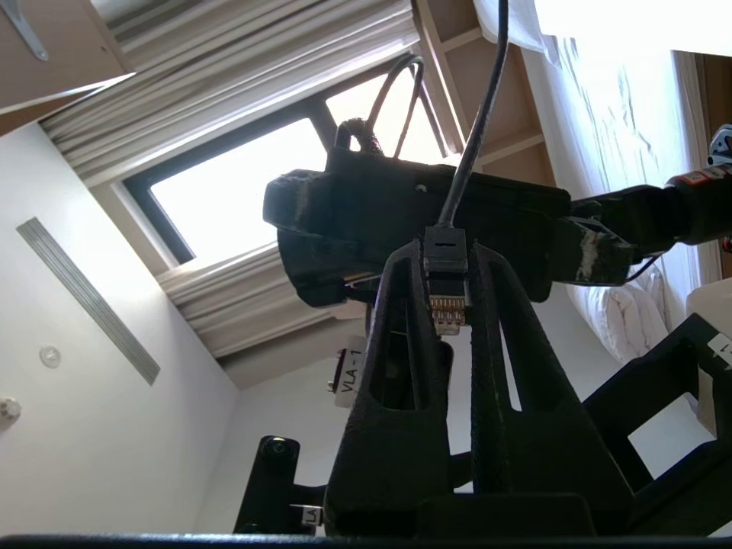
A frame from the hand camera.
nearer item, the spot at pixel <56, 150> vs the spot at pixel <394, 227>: The spot at pixel <394, 227>.
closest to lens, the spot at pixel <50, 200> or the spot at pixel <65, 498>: The spot at pixel <65, 498>.
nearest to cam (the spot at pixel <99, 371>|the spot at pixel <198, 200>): The spot at pixel <99, 371>.
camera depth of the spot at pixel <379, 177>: 0.22 meters.
